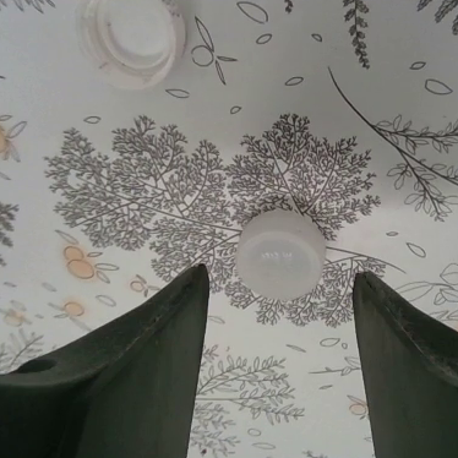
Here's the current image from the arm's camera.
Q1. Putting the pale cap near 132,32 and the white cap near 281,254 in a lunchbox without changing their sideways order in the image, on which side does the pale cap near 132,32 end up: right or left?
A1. left

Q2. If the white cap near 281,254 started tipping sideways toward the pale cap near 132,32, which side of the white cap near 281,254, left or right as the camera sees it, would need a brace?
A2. left

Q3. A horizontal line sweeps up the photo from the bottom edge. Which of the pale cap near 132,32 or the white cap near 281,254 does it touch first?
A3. the white cap

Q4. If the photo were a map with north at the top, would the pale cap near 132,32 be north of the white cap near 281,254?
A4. yes

